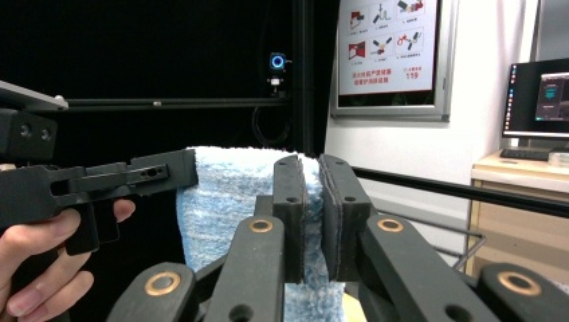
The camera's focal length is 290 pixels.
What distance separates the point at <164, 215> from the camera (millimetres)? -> 1313 mm
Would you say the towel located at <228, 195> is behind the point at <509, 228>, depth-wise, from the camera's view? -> no
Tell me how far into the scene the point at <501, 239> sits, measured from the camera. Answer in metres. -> 1.213 m
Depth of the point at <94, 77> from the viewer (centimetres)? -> 96.5 cm
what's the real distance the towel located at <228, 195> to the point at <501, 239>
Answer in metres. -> 1.440 m
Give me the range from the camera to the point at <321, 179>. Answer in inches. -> 4.1 in
